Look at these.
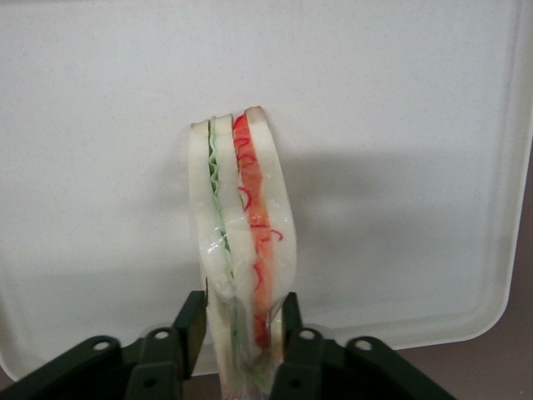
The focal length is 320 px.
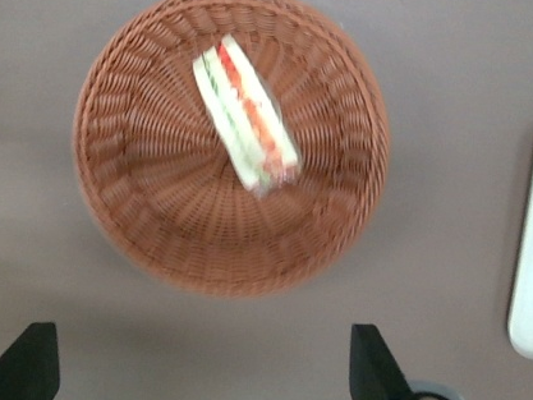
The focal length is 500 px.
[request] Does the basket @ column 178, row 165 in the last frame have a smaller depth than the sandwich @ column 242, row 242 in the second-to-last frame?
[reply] no
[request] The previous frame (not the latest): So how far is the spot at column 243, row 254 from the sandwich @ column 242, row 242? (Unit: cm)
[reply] 0.6cm
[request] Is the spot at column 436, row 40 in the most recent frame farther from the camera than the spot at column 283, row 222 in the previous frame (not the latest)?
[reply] yes
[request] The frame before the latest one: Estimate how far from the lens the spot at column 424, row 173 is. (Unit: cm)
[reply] 22.2cm
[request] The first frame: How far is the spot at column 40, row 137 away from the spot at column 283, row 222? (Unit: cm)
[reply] 16.2cm
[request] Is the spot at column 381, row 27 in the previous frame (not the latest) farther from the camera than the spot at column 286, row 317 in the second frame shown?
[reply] no
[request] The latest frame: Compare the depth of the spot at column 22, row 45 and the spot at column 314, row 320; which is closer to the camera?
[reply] the spot at column 22, row 45
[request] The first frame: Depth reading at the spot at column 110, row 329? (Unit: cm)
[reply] 24.0cm
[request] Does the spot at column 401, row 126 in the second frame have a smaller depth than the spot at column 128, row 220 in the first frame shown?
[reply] no
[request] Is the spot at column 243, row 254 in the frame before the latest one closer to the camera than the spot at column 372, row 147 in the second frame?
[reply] yes
